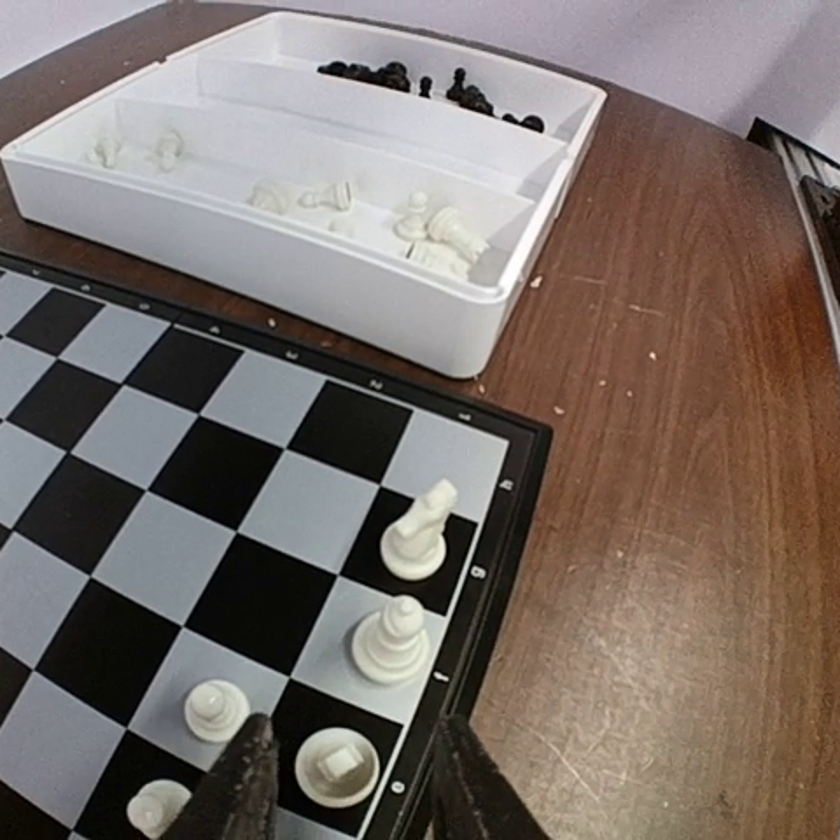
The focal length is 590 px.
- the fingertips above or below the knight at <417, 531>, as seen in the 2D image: below
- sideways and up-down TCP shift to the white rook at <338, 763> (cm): 0 left, 4 down
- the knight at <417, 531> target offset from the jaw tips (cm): 1 right, 1 up, 6 forward
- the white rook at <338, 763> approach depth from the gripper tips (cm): 2
